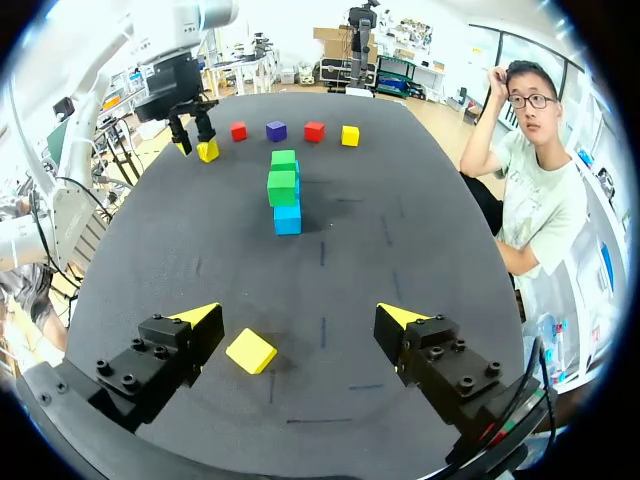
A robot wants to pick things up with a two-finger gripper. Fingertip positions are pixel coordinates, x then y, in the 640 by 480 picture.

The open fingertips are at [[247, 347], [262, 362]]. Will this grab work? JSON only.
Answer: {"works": false, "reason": "too_narrow"}

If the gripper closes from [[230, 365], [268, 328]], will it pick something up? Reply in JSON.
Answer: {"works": true}

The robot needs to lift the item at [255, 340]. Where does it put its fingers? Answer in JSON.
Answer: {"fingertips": [[234, 335], [279, 370]]}

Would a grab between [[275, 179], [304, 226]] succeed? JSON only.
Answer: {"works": true}

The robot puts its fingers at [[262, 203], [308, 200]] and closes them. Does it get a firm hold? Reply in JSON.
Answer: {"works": true}

